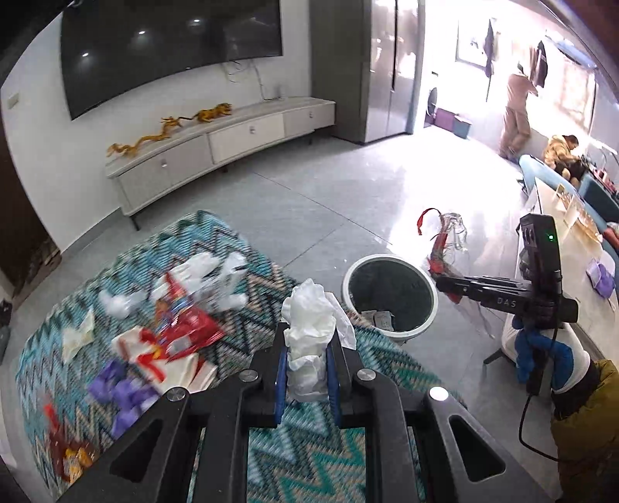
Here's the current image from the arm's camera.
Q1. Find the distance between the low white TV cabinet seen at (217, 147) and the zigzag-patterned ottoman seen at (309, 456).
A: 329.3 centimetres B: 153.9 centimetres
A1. B: 153.9 centimetres

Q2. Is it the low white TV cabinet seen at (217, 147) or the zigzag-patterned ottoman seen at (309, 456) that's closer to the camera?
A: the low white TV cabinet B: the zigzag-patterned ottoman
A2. B: the zigzag-patterned ottoman

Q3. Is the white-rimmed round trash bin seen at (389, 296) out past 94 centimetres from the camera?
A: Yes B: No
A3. B: No

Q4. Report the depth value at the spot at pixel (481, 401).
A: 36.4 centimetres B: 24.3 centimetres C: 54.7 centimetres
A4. C: 54.7 centimetres

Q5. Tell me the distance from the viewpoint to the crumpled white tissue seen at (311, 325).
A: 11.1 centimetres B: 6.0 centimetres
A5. A: 11.1 centimetres

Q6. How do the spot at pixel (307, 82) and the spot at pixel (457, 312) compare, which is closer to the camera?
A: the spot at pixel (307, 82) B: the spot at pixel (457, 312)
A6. B: the spot at pixel (457, 312)

